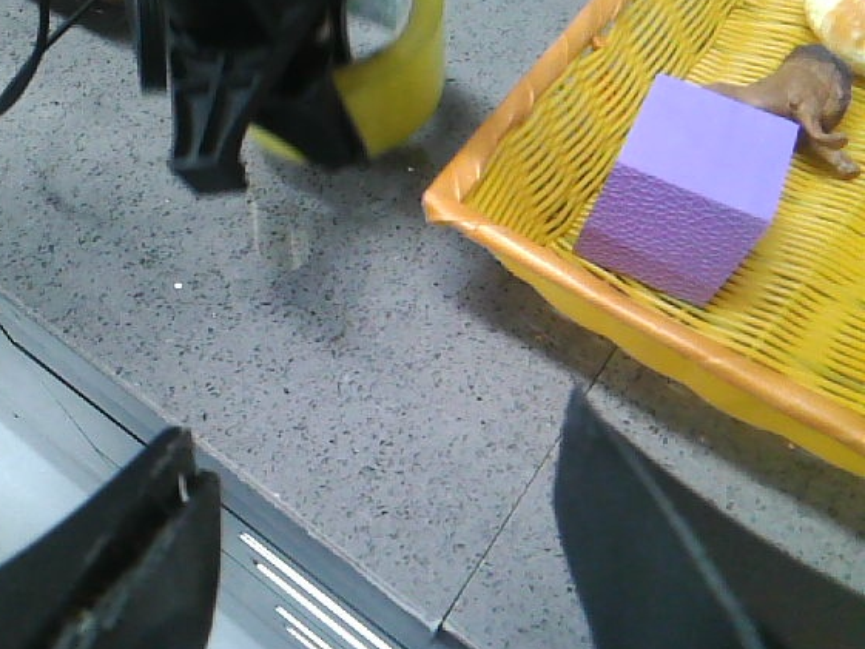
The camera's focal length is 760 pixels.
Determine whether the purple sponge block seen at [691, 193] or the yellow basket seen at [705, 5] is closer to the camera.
The purple sponge block.
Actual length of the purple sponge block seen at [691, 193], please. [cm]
8.1 cm.
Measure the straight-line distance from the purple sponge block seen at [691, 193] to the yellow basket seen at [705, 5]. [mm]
198 mm.
